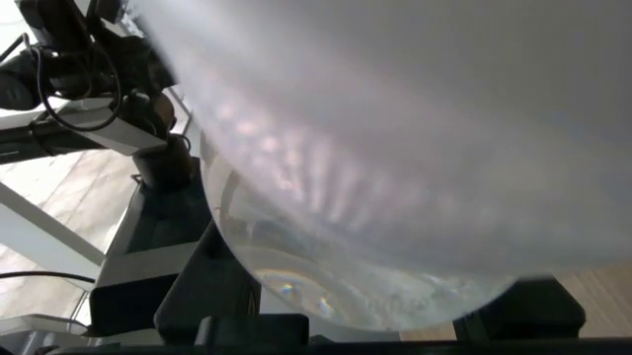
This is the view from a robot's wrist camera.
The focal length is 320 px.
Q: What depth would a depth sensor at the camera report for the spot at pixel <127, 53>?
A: 409 millimetres.
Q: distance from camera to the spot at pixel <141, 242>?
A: 455 millimetres.
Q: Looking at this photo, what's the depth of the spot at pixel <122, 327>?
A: 396 millimetres.
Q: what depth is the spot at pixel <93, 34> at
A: 394 millimetres.
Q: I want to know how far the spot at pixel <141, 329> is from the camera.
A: 397 millimetres.
